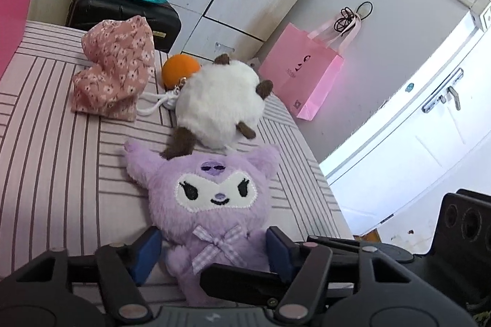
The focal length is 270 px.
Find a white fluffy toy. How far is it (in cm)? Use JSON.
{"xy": [221, 102], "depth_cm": 21.1}
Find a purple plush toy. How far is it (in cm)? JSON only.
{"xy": [208, 203], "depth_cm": 15.4}
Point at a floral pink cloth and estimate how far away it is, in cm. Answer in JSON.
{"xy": [121, 51], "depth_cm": 16.3}
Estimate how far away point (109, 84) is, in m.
0.166
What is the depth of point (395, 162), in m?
0.922
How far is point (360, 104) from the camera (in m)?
0.744
